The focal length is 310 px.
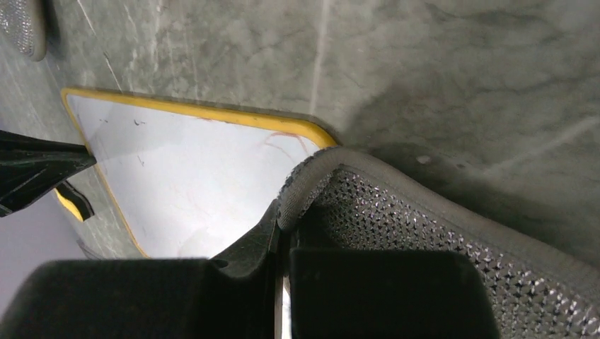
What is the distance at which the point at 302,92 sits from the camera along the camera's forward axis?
0.127 m

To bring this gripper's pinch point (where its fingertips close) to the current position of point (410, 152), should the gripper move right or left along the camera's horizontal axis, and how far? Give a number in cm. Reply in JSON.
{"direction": "right", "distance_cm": 4.4}

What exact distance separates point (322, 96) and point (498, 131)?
62 millimetres

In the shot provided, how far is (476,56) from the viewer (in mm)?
86

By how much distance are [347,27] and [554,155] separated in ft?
0.243

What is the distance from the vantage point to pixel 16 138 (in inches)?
10.52

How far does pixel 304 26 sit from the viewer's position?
0.369ft

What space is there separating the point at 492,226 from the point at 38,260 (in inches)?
31.31

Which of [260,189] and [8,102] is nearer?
[260,189]

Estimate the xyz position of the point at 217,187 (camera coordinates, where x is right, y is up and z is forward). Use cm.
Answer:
(-5.8, -1.3, 20.1)

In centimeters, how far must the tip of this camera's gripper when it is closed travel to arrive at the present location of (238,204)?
6.1

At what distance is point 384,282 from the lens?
0.031 meters

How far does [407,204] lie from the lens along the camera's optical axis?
0.098 meters

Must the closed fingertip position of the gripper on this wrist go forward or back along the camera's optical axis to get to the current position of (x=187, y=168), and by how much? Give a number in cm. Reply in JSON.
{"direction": "forward", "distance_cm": 6.3}

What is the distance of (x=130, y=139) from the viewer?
24.6 cm

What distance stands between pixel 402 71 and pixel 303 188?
50mm

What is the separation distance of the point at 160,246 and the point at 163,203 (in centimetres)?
9.2

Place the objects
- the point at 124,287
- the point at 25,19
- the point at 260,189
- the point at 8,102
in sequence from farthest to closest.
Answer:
1. the point at 8,102
2. the point at 25,19
3. the point at 260,189
4. the point at 124,287

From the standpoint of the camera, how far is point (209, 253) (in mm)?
261

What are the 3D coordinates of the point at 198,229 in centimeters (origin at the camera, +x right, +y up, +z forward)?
(-8.7, -5.0, 24.9)

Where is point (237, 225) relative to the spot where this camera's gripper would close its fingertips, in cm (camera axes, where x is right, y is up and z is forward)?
(-4.1, -2.1, 6.1)

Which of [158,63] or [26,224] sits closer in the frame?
[158,63]

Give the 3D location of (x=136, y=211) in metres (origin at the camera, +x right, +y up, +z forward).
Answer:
(-0.179, -0.046, 0.323)

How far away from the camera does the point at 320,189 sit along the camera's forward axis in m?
0.109

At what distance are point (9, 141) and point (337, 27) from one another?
30.9cm

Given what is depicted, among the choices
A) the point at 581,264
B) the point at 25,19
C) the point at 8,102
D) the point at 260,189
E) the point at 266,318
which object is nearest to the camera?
the point at 266,318

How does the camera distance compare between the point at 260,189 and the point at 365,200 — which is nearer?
the point at 365,200
